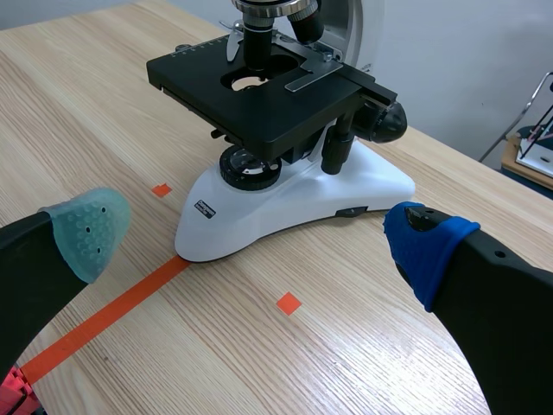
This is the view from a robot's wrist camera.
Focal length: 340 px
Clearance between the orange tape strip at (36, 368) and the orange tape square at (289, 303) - 104mm
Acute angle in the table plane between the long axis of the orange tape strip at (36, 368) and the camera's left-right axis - 48°
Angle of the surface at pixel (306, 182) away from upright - 57°
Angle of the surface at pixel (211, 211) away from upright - 68°
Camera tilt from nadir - 41°
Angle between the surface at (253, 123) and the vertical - 88°
